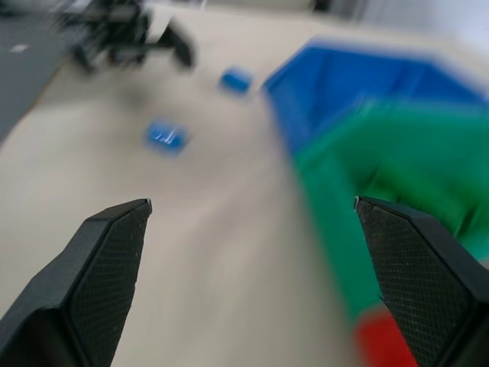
With the gripper opened to 0.07 metres, will the small blue block located at x=237, y=79 fit between the fingers? (Y/N)

Y

How far is the blue bin located at x=326, y=79 from the small blue block located at x=237, y=79, in m? Roughly is fine.

0.10

Estimate the camera's range to the small blue block located at x=237, y=79. (Unit: m) Roughly is fine.

0.35

